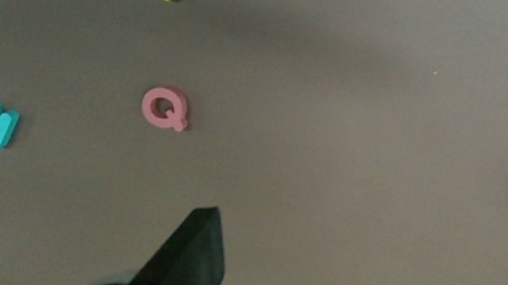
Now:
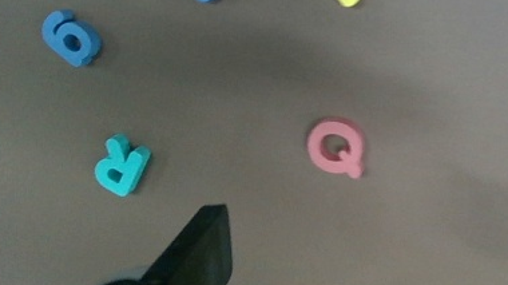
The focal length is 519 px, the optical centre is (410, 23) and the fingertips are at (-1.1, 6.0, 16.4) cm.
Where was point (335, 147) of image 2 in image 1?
[164, 108]
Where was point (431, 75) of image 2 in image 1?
[234, 52]
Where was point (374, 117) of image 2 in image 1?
[193, 84]
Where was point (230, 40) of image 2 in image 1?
[78, 25]
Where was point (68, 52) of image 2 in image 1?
out of view
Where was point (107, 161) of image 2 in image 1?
out of view
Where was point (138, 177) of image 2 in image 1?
[9, 134]
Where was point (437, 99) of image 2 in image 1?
[240, 71]
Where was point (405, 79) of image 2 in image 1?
[215, 56]
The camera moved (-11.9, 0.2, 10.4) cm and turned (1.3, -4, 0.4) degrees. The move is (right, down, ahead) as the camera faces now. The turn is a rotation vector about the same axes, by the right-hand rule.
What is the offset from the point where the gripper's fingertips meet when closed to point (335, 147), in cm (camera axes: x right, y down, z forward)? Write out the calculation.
In image 1: (164, 108)
Lens distortion: small
With the camera's turn undone = (164, 108) rotated by (-1.3, 4, -0.4) degrees = (207, 119)
Parallax in x = 207 - 335 = -128 px
Pixels from centre = 207 - 410 = -203 px
Depth = (focal length * move right - pixels from centre * move ahead) / parallax = (519 * (-11.9) - (-203) * 10.4) / (-128) = (-6176.1 - (-2111.2)) / (-128) = -4064.9 / (-128) = 31.8 cm
Right of the camera = (x - centre x) * depth / focal length = (335 - 410) * 31.8 / 519 = -4.6 cm
Down from the camera = (y - centre y) * depth / focal length = (147 - 23) * 31.8 / 519 = 7.6 cm
From the fingertips = (right, down, depth) - fingertips = (-4.6, 7.6, 31.8) - (-1.1, 6.0, 16.4) = (-3.5, 1.6, 15.4) cm
Is that point where the fingertips would close? no
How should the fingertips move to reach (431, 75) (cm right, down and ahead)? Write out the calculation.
In image 1: (234, 52)
Lens distortion: small
With the camera's turn undone = (234, 52) rotated by (-1.3, 4, -0.4) degrees = (274, 64)
Parallax in x = 274 - 431 = -157 px
Pixels from centre = 274 - 410 = -136 px
Depth = (focal length * move right - pixels from centre * move ahead) / parallax = (519 * (-11.9) - (-136) * 10.4) / (-157) = (-6176.1 - (-1414.4)) / (-157) = -4761.7 / (-157) = 30.3 cm
Right of the camera = (x - centre x) * depth / focal length = (431 - 410) * 30.3 / 519 = 1.2 cm
Down from the camera = (y - centre y) * depth / focal length = (75 - 23) * 30.3 / 519 = 3.0 cm
From the fingertips = (right, down, depth) - fingertips = (1.2, 3.0, 30.3) - (-1.1, 6.0, 16.4) = (2.3, -3.0, 13.9) cm
Is that point where the fingertips would close? no
